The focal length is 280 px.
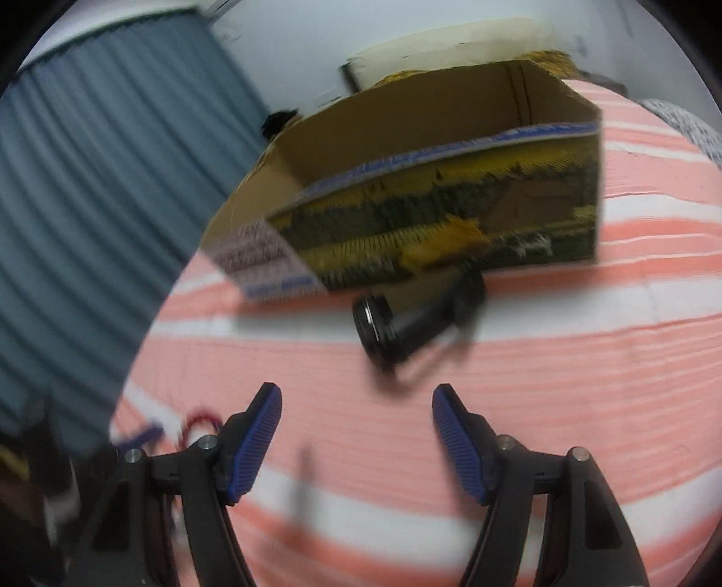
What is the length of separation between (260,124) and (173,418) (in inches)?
98.57

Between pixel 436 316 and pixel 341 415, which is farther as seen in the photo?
pixel 341 415

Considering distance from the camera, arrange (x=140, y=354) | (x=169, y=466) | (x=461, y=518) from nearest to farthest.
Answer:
(x=169, y=466) → (x=461, y=518) → (x=140, y=354)

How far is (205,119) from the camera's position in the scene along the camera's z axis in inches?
49.13

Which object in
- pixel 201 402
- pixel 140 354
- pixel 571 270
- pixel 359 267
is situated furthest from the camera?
pixel 140 354

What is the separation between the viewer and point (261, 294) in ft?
0.770

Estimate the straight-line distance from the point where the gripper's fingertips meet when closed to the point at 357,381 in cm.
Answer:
2.6

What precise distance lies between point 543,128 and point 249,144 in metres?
2.006

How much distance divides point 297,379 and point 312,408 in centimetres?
2.7

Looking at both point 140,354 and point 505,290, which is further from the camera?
point 140,354

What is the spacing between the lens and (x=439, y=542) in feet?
0.277

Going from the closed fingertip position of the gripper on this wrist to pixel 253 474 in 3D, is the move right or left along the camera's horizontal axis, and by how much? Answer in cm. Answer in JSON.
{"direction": "left", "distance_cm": 3.5}

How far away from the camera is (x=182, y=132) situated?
3.806 feet

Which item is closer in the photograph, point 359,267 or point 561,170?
point 561,170

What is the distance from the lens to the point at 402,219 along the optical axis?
138 millimetres

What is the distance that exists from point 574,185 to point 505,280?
0.071m

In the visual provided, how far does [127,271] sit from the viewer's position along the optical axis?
0.957 m

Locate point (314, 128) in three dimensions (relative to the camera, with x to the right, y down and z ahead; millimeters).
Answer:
(-47, -215, 270)

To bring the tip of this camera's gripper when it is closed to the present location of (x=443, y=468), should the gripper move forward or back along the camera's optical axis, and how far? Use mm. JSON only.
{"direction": "back", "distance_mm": 23}

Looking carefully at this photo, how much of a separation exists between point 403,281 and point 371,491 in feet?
0.419

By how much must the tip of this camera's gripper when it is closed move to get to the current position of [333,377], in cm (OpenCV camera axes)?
(-1.4, 0.3, 3.6)

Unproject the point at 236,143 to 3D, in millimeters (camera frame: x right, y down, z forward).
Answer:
(-790, -1123, 1477)

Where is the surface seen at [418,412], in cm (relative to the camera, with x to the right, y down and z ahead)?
(3.1, 4.9, 12.8)

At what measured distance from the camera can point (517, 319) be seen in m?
0.129

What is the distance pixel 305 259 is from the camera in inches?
7.18

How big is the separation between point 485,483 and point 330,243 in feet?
0.481

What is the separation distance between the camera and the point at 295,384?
0.574ft
